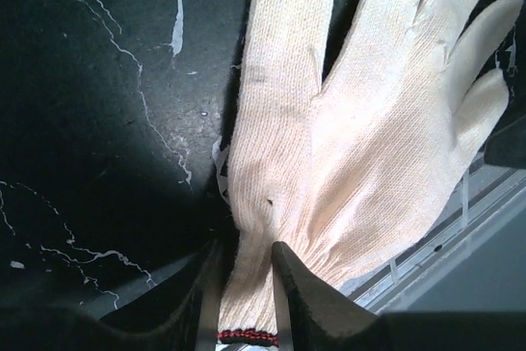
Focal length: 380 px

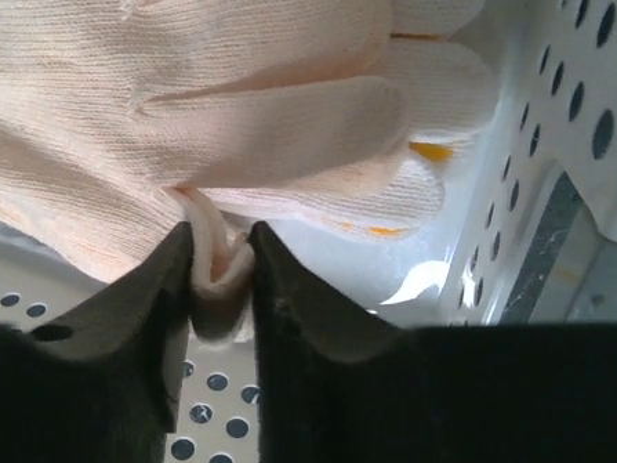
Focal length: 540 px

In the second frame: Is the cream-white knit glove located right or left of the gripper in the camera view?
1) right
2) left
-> 2)
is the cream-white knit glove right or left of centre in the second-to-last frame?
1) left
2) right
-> 2)
